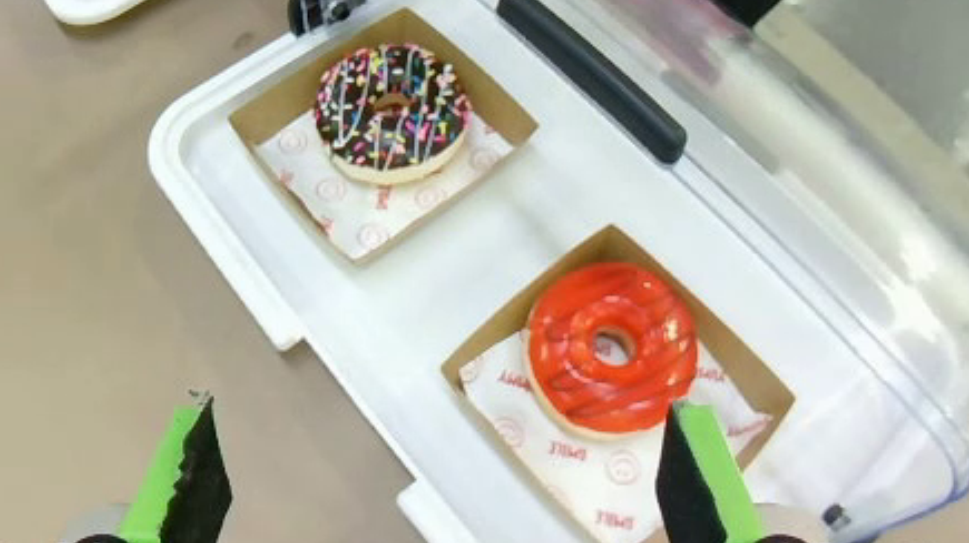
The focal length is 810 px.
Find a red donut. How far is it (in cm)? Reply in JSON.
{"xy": [604, 399], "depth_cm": 38.9}
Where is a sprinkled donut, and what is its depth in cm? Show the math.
Pixel: (390, 105)
Edge pixels: (325, 146), (457, 80)
Size in pixels = √((457 - 325)² + (146 - 80)²) = 148 px
Physical size ≈ 8.9 cm
Depth = focal length × physical size / size in pixels = 810 × 8.9 / 148 = 48.7 cm
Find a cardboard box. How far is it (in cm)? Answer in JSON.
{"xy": [762, 388], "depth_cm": 40.0}
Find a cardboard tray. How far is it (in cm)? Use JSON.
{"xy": [261, 116], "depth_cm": 49.4}
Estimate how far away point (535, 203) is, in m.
0.481
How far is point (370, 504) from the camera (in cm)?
40.0
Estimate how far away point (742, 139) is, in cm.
28.8
